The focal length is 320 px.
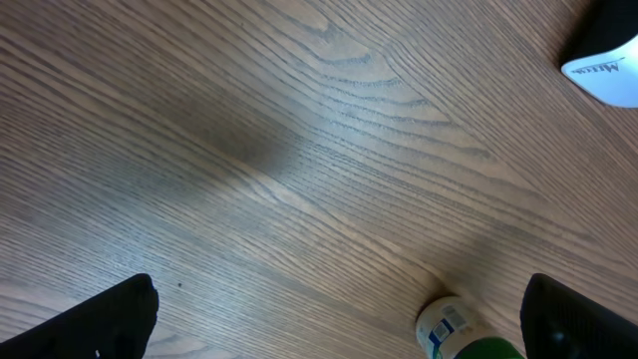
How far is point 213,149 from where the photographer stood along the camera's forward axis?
243 millimetres

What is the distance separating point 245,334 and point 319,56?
0.249m

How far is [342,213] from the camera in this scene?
281mm

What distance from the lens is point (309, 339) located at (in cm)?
31.2

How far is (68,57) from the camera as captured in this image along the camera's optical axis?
207 mm

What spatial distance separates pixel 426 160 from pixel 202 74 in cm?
19.3

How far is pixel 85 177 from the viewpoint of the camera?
0.229 metres

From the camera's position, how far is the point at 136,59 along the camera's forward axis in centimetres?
21.5

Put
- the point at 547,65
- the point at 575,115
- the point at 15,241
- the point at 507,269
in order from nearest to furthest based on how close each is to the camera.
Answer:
the point at 15,241 → the point at 547,65 → the point at 575,115 → the point at 507,269

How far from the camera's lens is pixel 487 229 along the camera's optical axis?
321 millimetres

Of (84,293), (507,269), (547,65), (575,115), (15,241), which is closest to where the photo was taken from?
(15,241)

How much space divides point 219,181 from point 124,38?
0.376 feet

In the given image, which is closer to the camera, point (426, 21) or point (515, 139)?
point (426, 21)

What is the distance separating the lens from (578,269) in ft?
1.201

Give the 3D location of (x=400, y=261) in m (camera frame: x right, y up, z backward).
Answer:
(0.076, -0.078, -0.308)

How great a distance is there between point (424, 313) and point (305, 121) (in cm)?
22.7

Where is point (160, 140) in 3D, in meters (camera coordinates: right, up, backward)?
(-0.115, 0.029, -0.233)

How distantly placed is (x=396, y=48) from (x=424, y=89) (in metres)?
0.041

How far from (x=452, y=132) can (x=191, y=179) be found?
219 millimetres

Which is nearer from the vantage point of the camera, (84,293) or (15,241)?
(15,241)

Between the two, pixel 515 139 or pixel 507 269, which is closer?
pixel 515 139

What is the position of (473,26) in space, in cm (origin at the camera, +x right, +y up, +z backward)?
(12.3, 12.4, -25.9)

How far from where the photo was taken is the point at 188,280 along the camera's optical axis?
26.8 cm
